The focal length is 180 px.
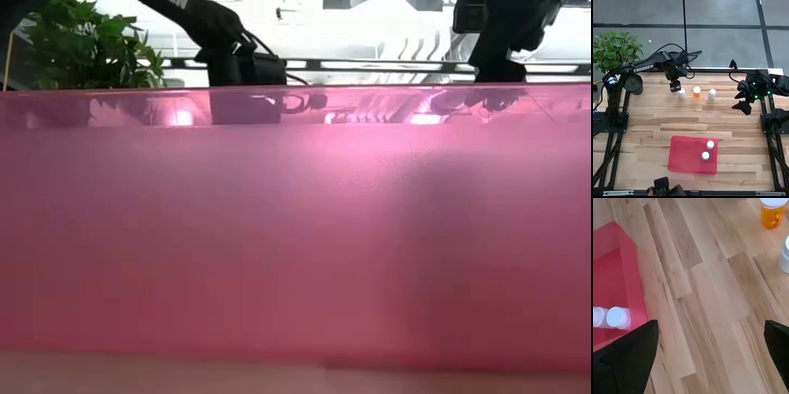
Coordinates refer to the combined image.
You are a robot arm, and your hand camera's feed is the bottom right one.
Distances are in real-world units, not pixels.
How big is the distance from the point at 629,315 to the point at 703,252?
0.627 feet

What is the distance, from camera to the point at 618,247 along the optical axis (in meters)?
0.455

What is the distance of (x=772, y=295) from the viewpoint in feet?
0.983

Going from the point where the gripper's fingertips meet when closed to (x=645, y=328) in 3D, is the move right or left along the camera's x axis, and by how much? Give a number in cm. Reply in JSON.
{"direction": "left", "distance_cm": 3.8}

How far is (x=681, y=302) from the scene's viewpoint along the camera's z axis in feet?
1.166

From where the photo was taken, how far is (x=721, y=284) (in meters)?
0.337

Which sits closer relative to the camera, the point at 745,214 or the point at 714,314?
the point at 714,314

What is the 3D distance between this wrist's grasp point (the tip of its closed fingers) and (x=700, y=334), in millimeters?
223

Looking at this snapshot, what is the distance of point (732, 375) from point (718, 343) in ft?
0.181

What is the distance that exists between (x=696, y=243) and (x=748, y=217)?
11.9 cm

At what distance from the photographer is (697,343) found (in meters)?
0.323

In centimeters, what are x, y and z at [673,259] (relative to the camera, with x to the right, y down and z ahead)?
(-3.8, -8.1, 39.0)

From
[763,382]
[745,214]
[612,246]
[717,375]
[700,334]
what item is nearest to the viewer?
[763,382]

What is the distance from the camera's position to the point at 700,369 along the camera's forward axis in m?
0.309

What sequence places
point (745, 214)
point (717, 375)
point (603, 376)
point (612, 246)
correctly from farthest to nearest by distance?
1. point (612, 246)
2. point (745, 214)
3. point (717, 375)
4. point (603, 376)

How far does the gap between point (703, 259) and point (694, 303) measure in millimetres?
95

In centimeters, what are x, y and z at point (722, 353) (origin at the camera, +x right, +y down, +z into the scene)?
(5.4, 10.0, 30.3)

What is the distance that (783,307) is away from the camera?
288mm

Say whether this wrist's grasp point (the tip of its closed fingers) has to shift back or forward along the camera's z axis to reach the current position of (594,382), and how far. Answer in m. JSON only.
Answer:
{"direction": "back", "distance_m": 0.059}

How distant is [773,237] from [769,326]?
281mm

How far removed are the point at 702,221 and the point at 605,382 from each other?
0.389 m

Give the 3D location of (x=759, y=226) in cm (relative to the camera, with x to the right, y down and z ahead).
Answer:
(13.4, -13.7, 34.1)

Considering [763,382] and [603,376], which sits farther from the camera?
[763,382]

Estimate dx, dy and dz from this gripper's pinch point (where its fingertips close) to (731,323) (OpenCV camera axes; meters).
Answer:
(0.058, 0.030, 0.203)

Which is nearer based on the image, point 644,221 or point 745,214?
point 745,214

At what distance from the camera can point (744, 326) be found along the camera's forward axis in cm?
30.3

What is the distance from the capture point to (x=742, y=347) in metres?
0.295
